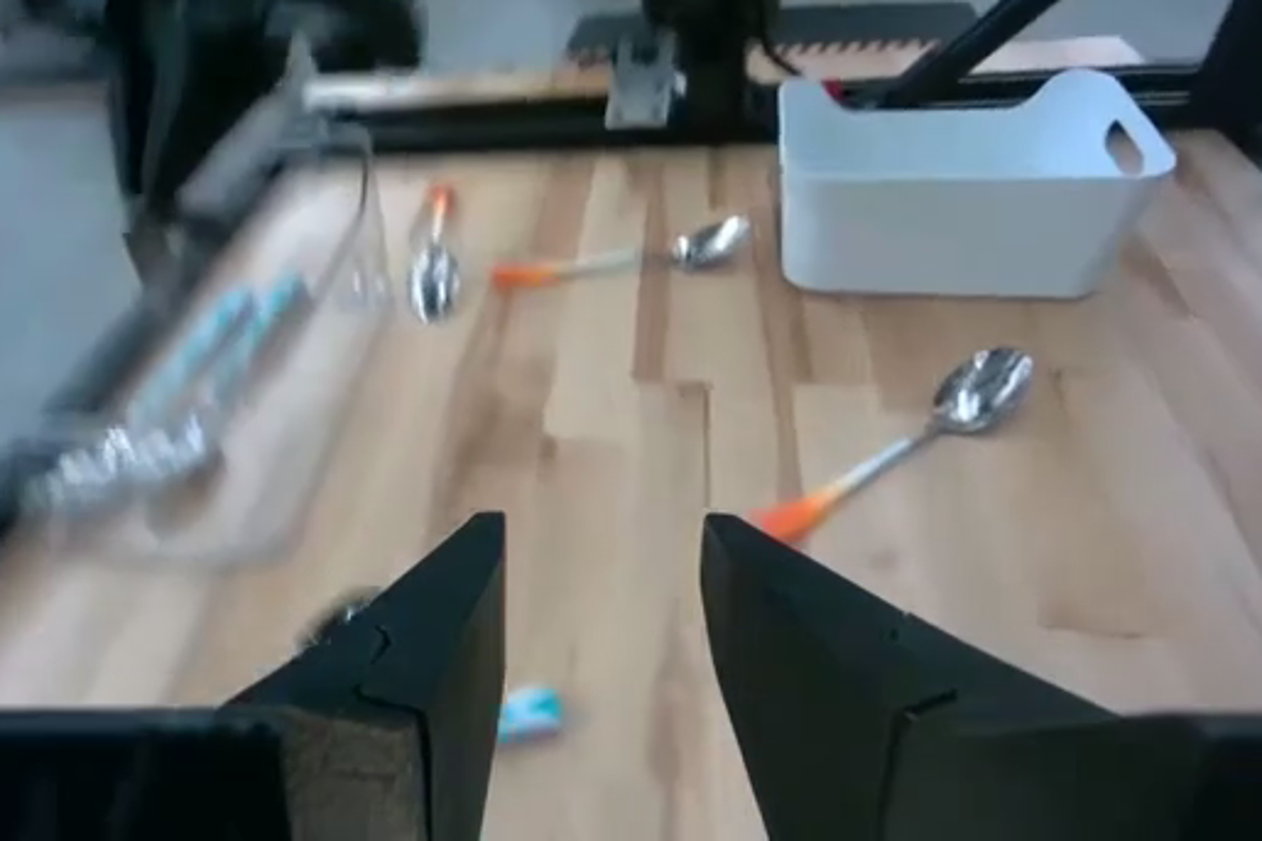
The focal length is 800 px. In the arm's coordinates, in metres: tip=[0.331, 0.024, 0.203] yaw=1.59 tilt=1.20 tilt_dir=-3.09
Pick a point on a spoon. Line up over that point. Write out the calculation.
Spoon: at (981, 391)
Where the gripper would land: below the image
Gap right in the image ~ 0.193 m
Gap up in the image ~ 0.228 m
Image right, in the arm's axes = (cos(yaw), sin(yaw)) = (cos(1.59), sin(1.59)) = (-0.019, 1.000)
Image up, in the arm's axes = (-sin(yaw), cos(yaw)) = (-1.000, -0.019)
Move = gap right * image right + gap up * image up = 0.193 * (-0.019, 1.000) + 0.228 * (-1.000, -0.019) = (-0.232, 0.189) m
New position = tip + move = (0.331, 0.024) + (-0.232, 0.189) = (0.099, 0.213) m
Length of the move = sqrt((-0.232)**2 + 0.189**2) = 0.299 m
Already lined up (within 0.02 m)? 0.299 >= 0.02, so no
